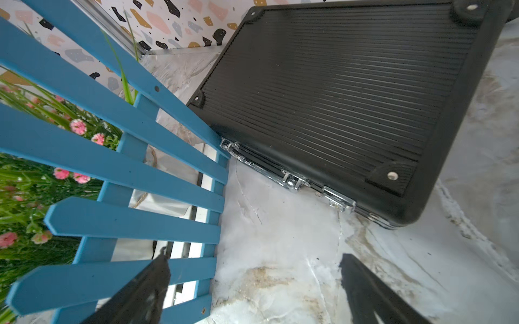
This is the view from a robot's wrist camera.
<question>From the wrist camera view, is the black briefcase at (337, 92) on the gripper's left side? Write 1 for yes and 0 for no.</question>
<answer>0</answer>
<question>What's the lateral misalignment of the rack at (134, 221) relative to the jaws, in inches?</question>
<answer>3.9 in to the left to line up with the rack at (134, 221).</answer>
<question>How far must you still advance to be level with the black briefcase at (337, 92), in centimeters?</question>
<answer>About 12.6 cm.</answer>
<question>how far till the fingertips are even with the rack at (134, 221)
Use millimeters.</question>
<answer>About 47 mm.</answer>
